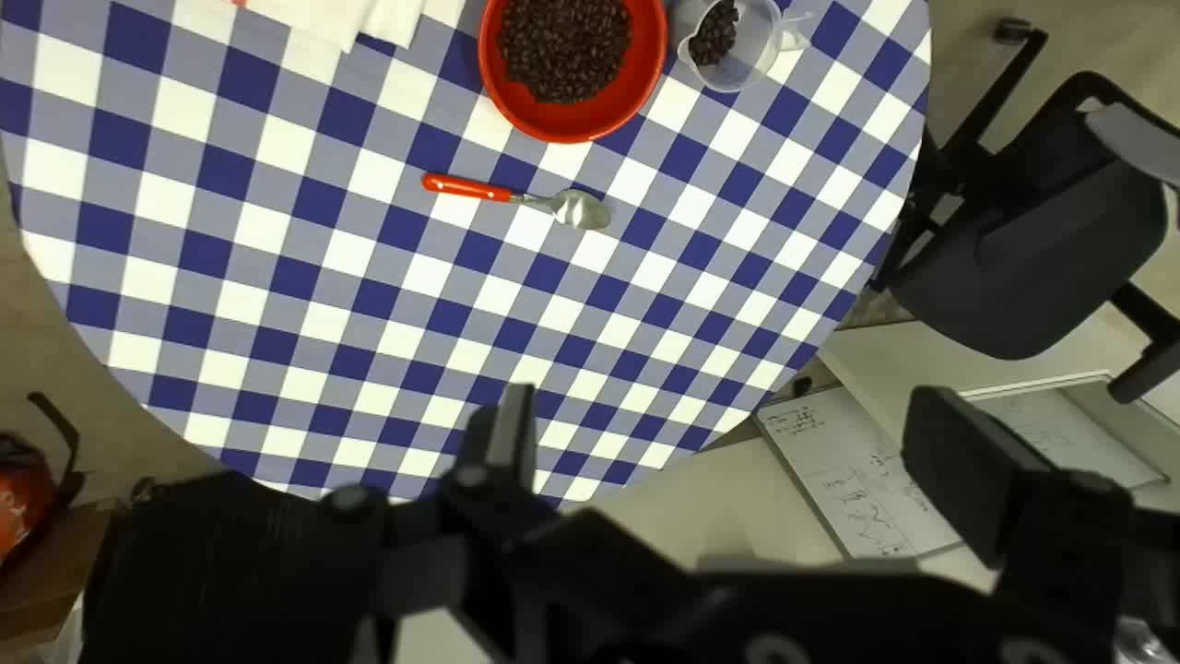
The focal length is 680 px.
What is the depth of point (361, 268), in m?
0.69
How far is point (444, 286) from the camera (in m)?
0.72
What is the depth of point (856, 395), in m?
2.07
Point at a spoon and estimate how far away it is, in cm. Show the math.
Pixel: (498, 193)
Endpoints: (441, 174), (610, 217)
Span in pixels = √((610 - 441)² + (217 - 174)²) = 174 px
Actual span ≈ 17.9 cm
Distance = focal length · actual span / span in pixels = 680 · 17.9 / 174 = 70.0 cm
